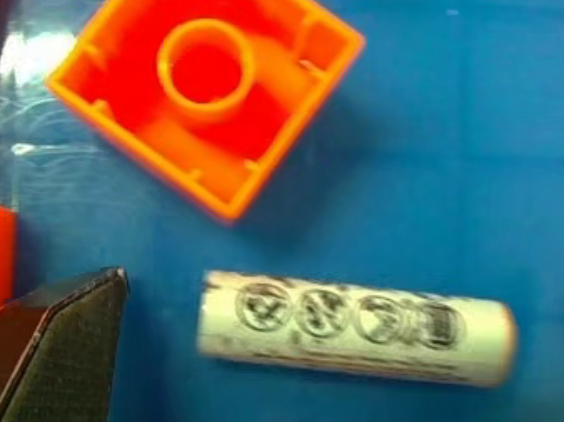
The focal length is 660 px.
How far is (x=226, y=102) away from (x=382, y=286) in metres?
0.043

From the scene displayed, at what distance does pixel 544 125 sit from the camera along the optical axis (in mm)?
122

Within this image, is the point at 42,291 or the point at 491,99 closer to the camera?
the point at 42,291

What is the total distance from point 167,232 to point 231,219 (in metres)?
0.011

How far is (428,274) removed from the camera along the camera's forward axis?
115mm

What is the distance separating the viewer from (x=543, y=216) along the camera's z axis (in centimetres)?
11.9

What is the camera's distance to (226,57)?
0.099m

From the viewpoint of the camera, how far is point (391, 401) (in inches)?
4.37

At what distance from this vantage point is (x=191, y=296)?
10.9 centimetres

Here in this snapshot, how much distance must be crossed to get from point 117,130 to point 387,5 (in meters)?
0.057

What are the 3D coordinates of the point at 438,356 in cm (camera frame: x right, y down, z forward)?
(2.4, 2.3, 10.3)

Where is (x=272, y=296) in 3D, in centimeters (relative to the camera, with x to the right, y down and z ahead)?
(-0.1, 1.3, 10.2)

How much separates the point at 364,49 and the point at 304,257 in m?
0.038

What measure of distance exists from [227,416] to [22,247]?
4.4 cm

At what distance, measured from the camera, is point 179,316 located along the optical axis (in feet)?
0.356

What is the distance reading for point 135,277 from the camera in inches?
4.27

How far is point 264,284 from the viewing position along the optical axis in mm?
103

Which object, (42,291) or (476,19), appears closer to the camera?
(42,291)

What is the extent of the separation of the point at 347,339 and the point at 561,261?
4.4 cm

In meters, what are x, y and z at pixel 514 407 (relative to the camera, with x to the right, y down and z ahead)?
(0.040, 0.034, 0.114)
